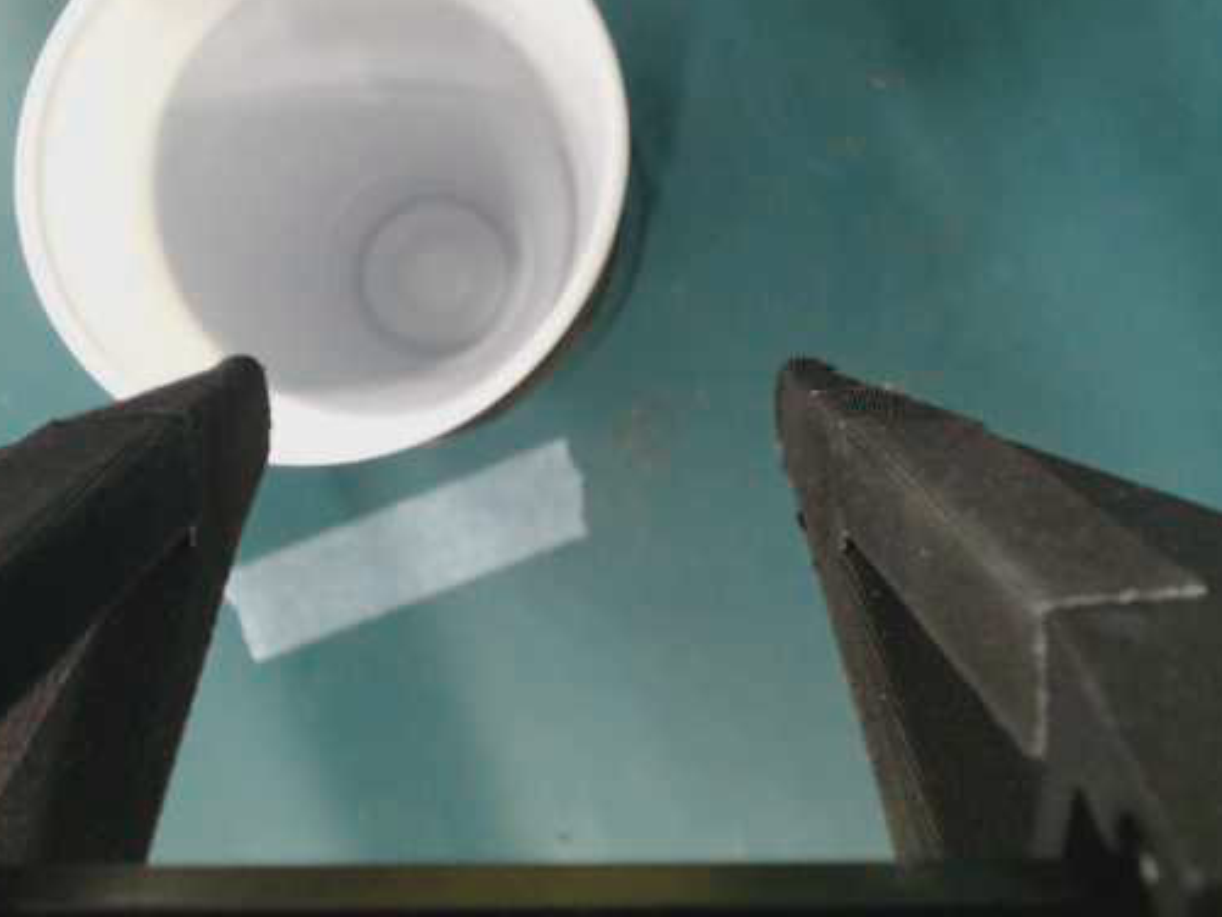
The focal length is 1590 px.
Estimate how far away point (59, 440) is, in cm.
12.2
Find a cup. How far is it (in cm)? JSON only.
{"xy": [323, 164], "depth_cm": 25.7}
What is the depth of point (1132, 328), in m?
0.270
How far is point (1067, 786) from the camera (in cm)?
9.1
